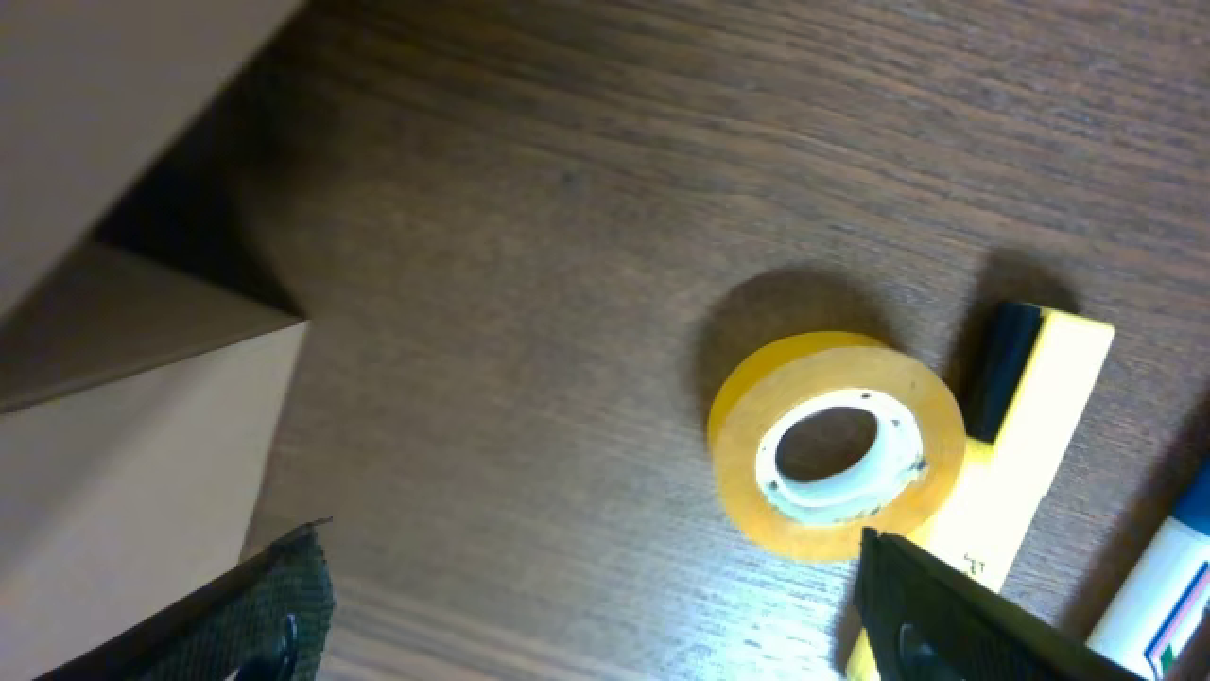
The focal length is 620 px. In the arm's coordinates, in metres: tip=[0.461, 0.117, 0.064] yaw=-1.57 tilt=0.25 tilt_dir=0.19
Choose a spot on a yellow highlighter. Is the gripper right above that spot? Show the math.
Yellow highlighter: pixel (1044, 347)
Spot straight below the gripper: (613, 419)
Offset right in the image ≈ 0.097 m
Offset up in the image ≈ 0.024 m
Image right, in the arm's axes = (cos(yaw), sin(yaw)) = (cos(-1.57), sin(-1.57)) = (0.001, -1.000)
Image up, in the arm's axes = (-sin(yaw), cos(yaw)) = (1.000, 0.001)
Move = offset right * image right + offset up * image up = 0.097 * (0.001, -1.000) + 0.024 * (1.000, 0.001) = (0.024, -0.097) m
New position = tip + move = (0.461, 0.117) + (0.024, -0.097) = (0.485, 0.020) m
Distance to move = sqrt(0.024^2 + (-0.097)^2) = 0.100 m
Lined up (within 0.02 m)? 0.100 >= 0.02, so no
